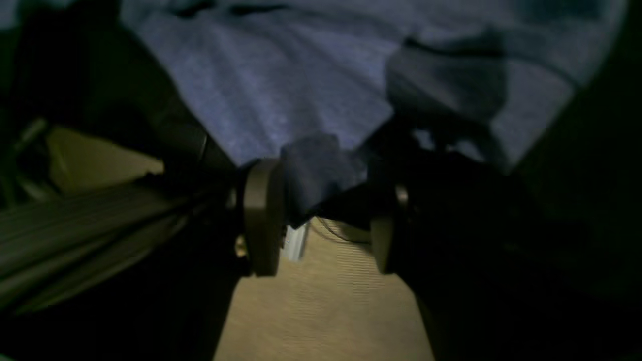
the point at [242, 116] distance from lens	0.15 metres
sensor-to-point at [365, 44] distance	0.14 metres
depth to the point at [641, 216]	0.13 metres
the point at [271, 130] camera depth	0.15 metres
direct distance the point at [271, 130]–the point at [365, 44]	0.06 metres
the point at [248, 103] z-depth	0.15 metres
